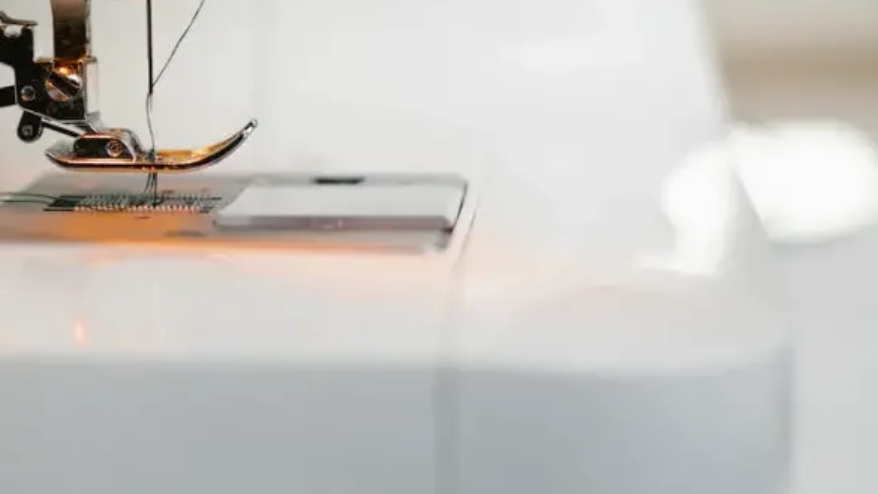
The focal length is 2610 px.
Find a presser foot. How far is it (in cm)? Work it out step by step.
Position in the image: (138, 157)
Edge pixels: (47, 156), (241, 145)
Size in the image = √((241 − 47)² + (156 − 145)²) = 194 px
Physical size ≈ 3.3 cm
Depth = focal length × physical size ÷ size in the image = 2610 × 3.3 ÷ 194 = 44.4 cm
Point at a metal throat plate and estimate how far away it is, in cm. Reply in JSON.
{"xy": [235, 211], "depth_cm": 44.0}
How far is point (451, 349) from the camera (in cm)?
36.9
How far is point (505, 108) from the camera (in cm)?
54.1
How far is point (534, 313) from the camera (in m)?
0.380
